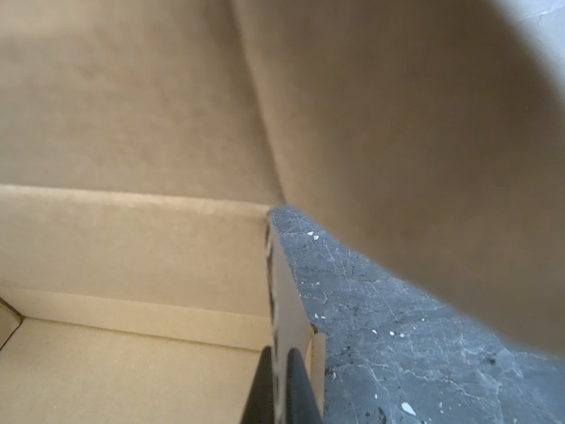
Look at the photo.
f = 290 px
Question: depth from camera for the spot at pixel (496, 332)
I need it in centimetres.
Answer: From the lens, the spot at pixel (496, 332) is about 22.9 centimetres away.

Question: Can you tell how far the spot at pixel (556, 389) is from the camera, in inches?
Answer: The distance from the camera to the spot at pixel (556, 389) is 8.2 inches.

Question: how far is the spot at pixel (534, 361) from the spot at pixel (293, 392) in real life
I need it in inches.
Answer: The Euclidean distance from the spot at pixel (293, 392) to the spot at pixel (534, 361) measures 9.5 inches.

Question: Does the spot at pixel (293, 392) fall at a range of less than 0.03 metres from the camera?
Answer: nope

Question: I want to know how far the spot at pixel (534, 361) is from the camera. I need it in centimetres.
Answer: Relative to the camera, the spot at pixel (534, 361) sits at a depth of 21.9 centimetres.

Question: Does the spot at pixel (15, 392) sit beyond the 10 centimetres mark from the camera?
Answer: yep

